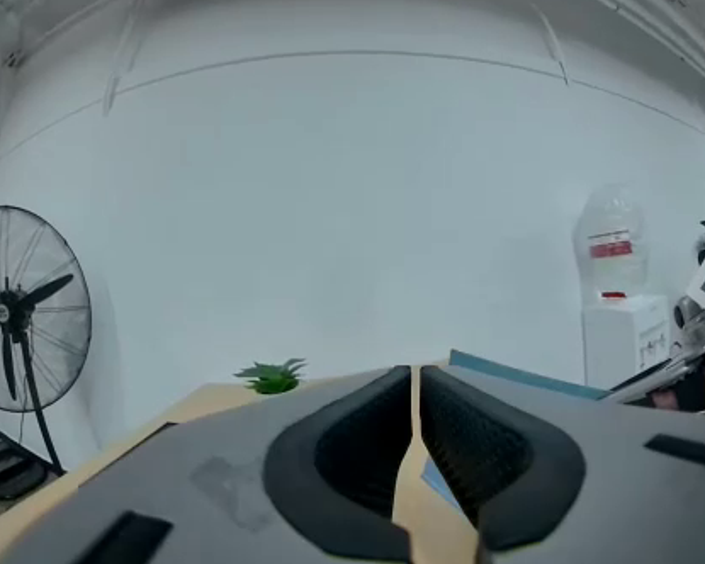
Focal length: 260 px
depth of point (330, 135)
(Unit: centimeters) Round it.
It's about 90cm away.

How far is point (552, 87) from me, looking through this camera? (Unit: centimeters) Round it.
It's about 85cm away.

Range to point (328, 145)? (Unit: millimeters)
902mm from the camera.

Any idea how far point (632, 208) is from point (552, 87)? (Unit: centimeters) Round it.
approx 82cm

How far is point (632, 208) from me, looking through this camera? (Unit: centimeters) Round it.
Depth: 60cm.

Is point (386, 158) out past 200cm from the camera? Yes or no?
No

